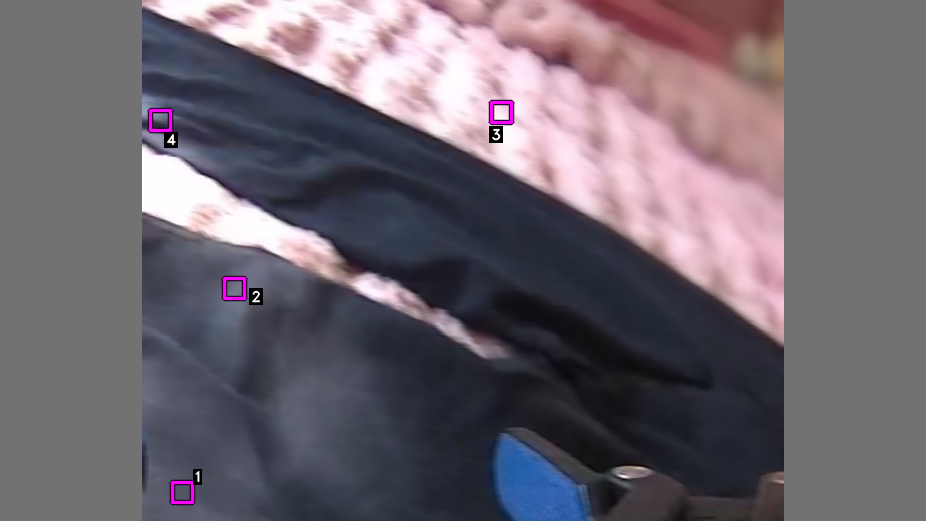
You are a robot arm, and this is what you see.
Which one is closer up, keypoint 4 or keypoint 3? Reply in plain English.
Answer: Keypoint 4, it seems.
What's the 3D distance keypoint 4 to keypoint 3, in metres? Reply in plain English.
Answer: Roughly 0.352 m in a straight line.
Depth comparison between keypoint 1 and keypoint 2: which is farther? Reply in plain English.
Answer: I'd go with keypoint 2.
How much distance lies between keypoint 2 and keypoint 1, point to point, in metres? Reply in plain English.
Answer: It's about 0.120 m.
